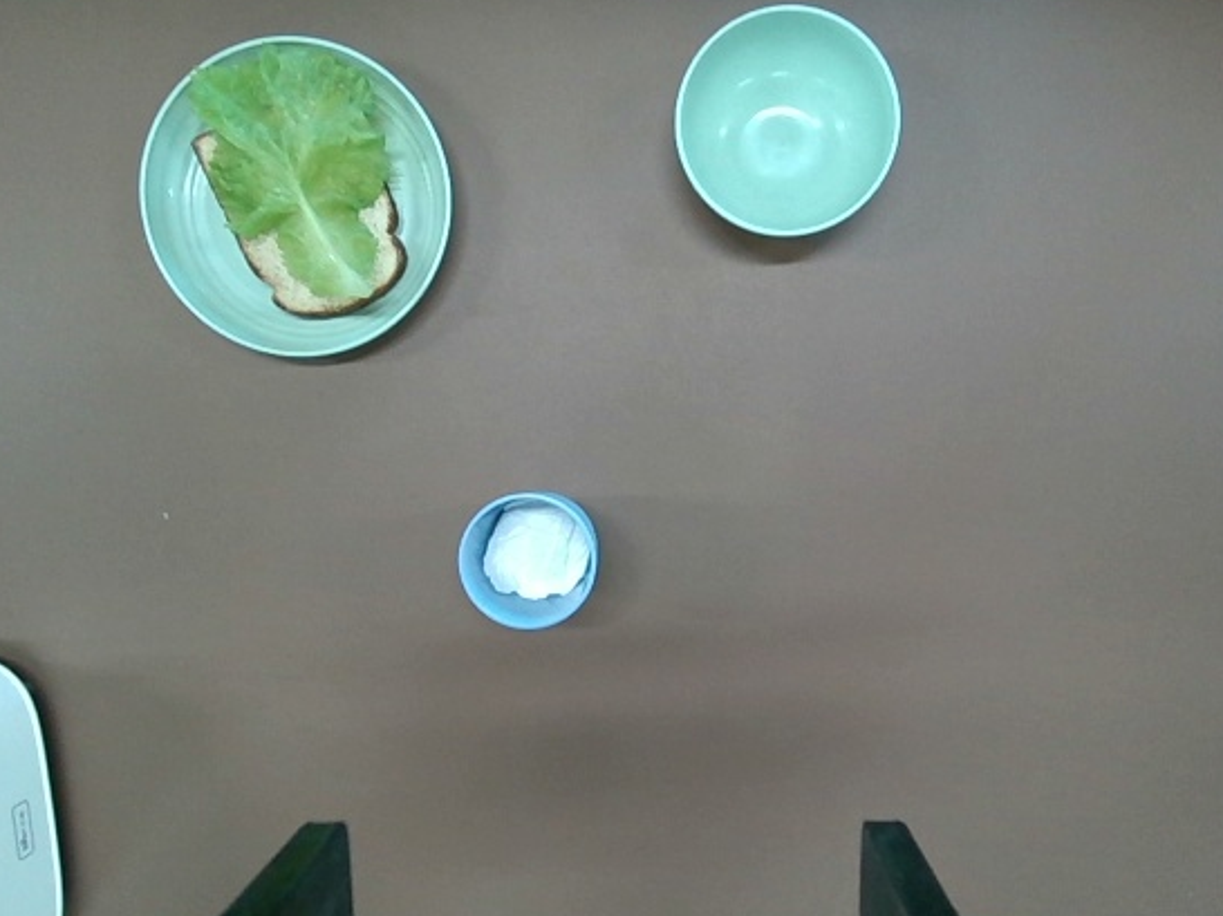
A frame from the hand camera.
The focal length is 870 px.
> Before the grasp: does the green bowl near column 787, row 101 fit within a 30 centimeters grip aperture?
Yes.
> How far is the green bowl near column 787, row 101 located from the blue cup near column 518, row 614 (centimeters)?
37 centimeters.
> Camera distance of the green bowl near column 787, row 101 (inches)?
22 inches.
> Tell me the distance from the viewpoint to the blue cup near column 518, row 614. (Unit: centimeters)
55 centimeters.
